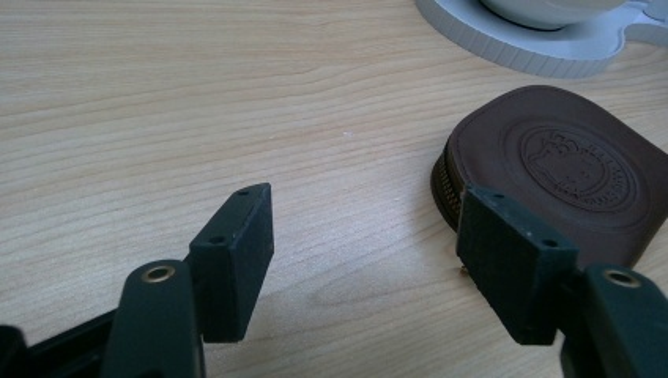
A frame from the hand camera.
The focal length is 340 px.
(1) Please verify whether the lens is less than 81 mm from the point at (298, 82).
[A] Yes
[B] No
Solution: B
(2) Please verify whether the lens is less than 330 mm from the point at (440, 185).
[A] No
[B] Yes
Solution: B
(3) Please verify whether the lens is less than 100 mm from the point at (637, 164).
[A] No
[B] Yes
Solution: A
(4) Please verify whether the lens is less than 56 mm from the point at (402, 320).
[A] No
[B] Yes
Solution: A
